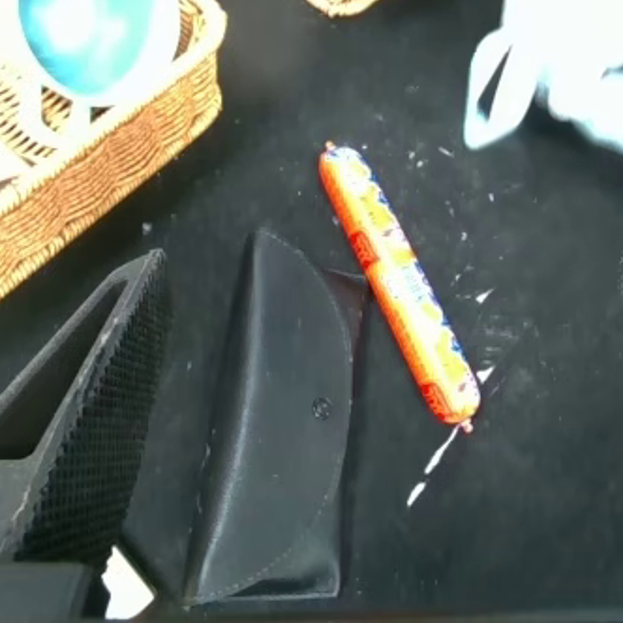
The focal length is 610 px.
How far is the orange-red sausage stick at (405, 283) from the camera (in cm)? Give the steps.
Real size ~ 2.9 cm
Endpoints: (376, 297), (425, 274)
Apparent size = sqrt((425 - 376)**2 + (297 - 274)**2) = 54 px
Depth = focal length * real size / apparent size = 610 * 2.9 / 54 = 32.8 cm
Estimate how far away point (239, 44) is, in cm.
38.3
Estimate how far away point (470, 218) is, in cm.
36.7
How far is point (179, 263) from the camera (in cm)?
32.6
